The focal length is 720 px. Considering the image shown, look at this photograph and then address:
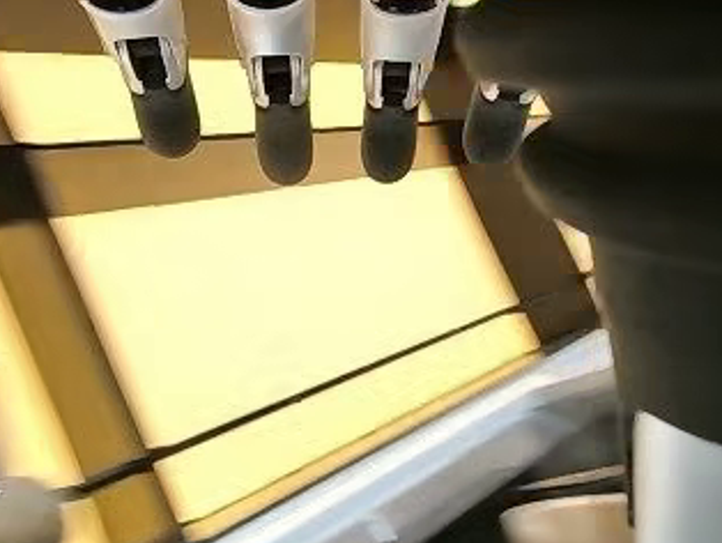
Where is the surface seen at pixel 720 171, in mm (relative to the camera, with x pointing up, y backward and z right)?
(8, -64, 30)

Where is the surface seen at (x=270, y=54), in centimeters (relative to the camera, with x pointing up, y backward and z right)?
(5.2, -17.7, -2.2)

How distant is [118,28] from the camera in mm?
146

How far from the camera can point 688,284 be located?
0.071 metres

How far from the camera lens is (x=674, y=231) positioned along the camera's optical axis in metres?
0.068

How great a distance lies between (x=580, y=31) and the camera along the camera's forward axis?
6.3 centimetres

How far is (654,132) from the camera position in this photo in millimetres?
65

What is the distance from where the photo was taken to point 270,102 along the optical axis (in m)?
0.194

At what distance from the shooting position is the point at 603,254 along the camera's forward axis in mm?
76

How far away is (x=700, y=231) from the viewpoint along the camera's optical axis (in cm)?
6.7

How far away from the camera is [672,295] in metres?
0.073

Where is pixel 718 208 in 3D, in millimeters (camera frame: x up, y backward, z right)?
(5, -65, 31)

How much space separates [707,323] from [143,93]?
0.137 m
